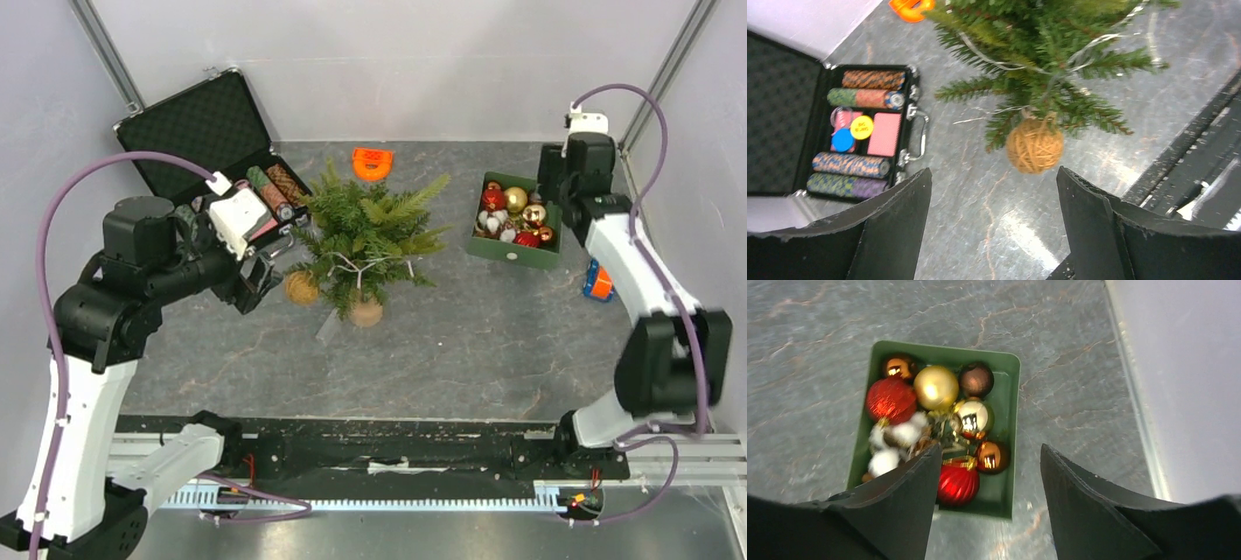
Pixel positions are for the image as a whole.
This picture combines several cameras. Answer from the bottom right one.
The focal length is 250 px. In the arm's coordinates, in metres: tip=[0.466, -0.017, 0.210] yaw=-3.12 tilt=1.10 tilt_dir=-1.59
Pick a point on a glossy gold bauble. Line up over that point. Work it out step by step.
Glossy gold bauble: pixel (936, 387)
Where the gripper would land: (981, 463)
Error right in the image ≈ -0.057 m
Error up in the image ≈ 0.089 m
Image right, in the arm's axes = (cos(yaw), sin(yaw)) = (cos(-3.12), sin(-3.12)) = (-1.000, -0.022)
Image up, in the arm's axes = (-sin(yaw), cos(yaw)) = (0.022, -1.000)
Move = error right · image right + error up · image up = -0.057 · (-1.000, -0.022) + 0.089 · (0.022, -1.000) = (0.059, -0.088) m
Goal = tip + move = (0.466, -0.017) + (0.059, -0.088) = (0.525, -0.105) m
Length of the move = √(0.059² + (-0.088)²) = 0.106 m
Lined up already (within 0.02 m)? 0.106 ≥ 0.02, so no
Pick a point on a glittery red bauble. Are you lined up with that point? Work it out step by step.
Glittery red bauble: pixel (891, 399)
Where the gripper would land: (981, 463)
Error right in the image ≈ -0.104 m
Error up in the image ≈ 0.068 m
Image right, in the arm's axes = (cos(yaw), sin(yaw)) = (cos(-3.12), sin(-3.12)) = (-1.000, -0.022)
Image up, in the arm's axes = (-sin(yaw), cos(yaw)) = (0.022, -1.000)
Move = error right · image right + error up · image up = -0.104 · (-1.000, -0.022) + 0.068 · (0.022, -1.000) = (0.105, -0.066) m
Goal = tip + move = (0.466, -0.017) + (0.105, -0.066) = (0.571, -0.083) m
Length of the move = √(0.105² + (-0.066)²) = 0.124 m
Lined up (within 0.02 m)? 0.124 ≥ 0.02, so no
